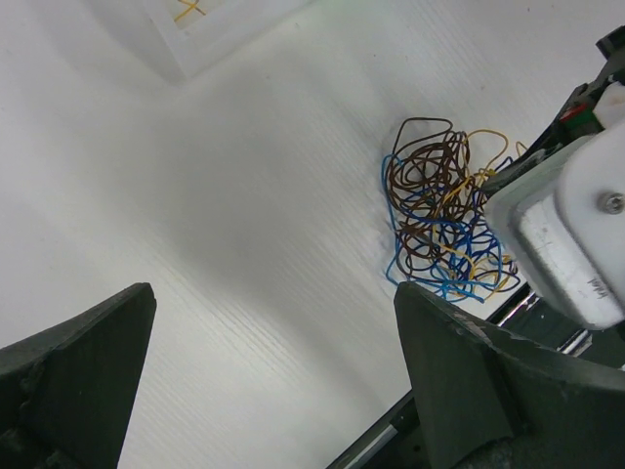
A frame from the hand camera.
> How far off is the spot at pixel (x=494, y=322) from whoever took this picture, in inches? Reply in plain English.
The camera is separated from the spot at pixel (x=494, y=322) by 14.8 inches.
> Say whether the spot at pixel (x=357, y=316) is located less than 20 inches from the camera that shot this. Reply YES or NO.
YES
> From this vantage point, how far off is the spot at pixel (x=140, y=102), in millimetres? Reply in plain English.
From the viewpoint of this photo, the spot at pixel (x=140, y=102) is 296 millimetres away.
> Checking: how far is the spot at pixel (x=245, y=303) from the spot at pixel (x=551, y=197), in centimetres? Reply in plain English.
Taking depth into account, the spot at pixel (x=245, y=303) and the spot at pixel (x=551, y=197) are 25.4 centimetres apart.
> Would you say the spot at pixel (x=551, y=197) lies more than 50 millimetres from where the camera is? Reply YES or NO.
YES
